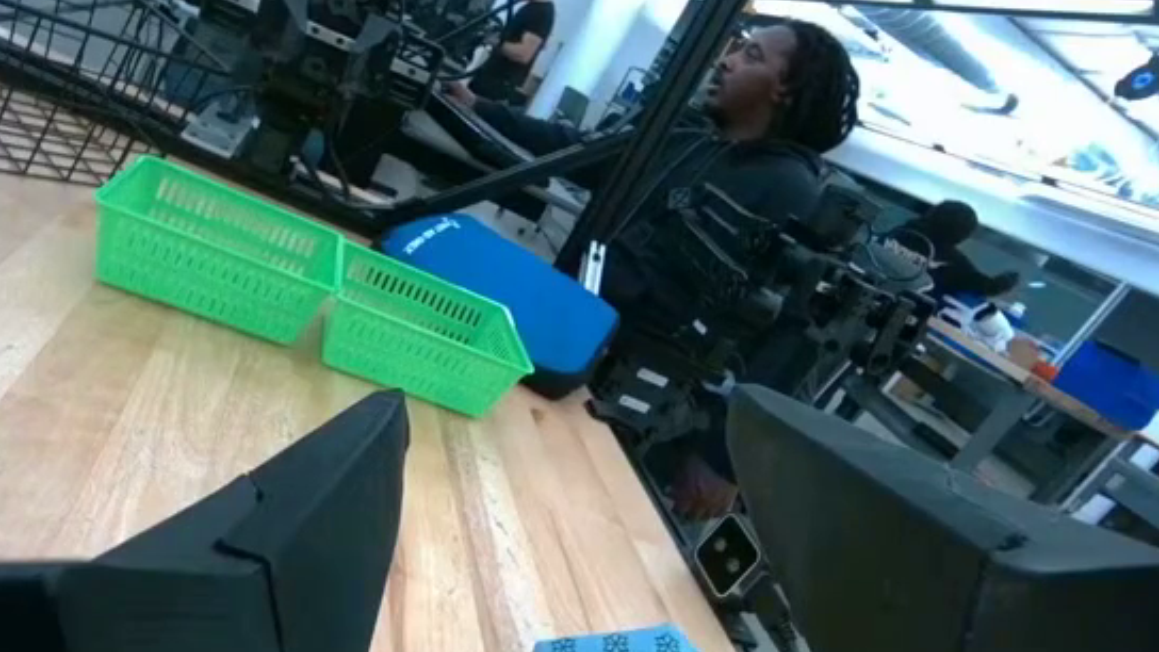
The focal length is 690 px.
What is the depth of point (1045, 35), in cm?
378.8
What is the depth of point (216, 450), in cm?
35.8
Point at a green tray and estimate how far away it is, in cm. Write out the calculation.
Location: (205, 248)
Endpoints: (100, 209), (330, 293)
Span in pixels = sqrt((330 - 100)^2 + (293 - 209)^2) = 245 px
Actual span: about 14.2 cm
Depth = focal length * actual span / span in pixels = 690 * 14.2 / 245 = 40.0 cm
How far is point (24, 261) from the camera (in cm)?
41.5
